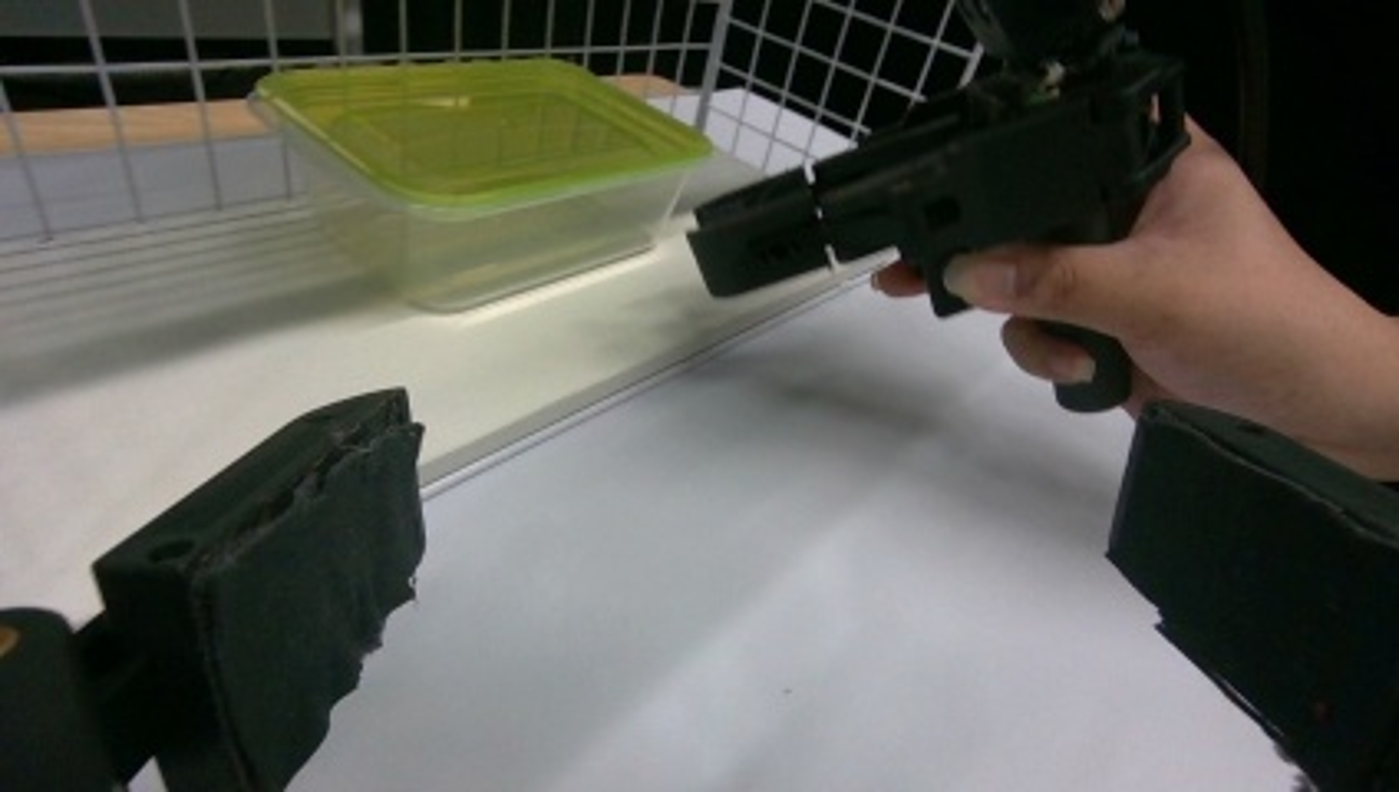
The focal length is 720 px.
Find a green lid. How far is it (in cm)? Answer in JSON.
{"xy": [480, 127], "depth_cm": 32.4}
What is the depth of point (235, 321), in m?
0.225
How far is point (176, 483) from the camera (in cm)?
17.5
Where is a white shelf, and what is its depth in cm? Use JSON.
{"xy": [546, 354], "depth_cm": 24.9}
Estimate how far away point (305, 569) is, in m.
0.066
